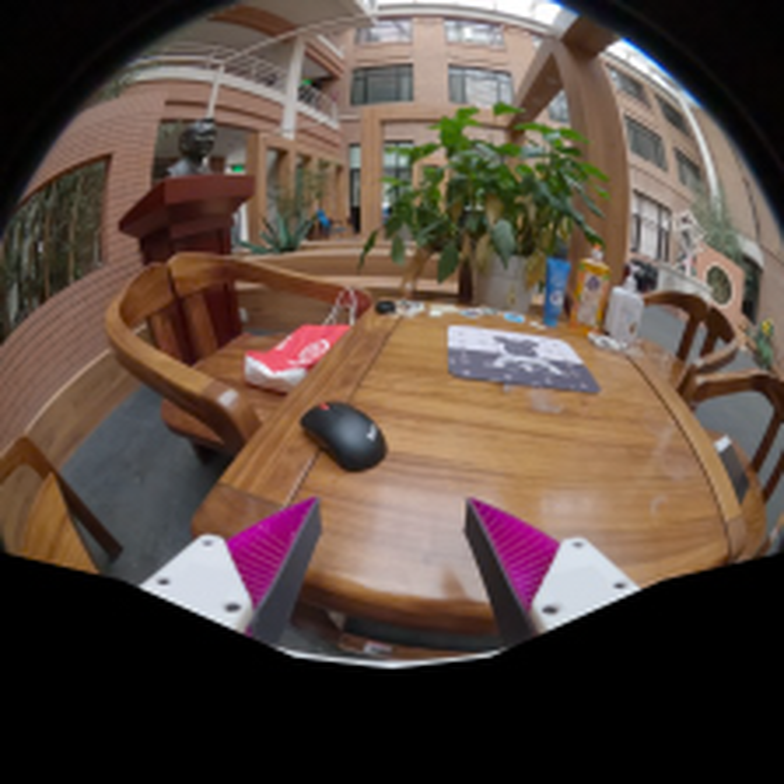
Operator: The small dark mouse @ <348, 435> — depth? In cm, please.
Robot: 28.6cm
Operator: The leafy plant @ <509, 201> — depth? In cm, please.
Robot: 92.8cm
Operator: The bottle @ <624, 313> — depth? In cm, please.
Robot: 55.9cm
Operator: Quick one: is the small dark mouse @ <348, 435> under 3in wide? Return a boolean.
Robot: true
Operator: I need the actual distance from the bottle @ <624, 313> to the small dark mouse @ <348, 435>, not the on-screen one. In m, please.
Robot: 0.699m
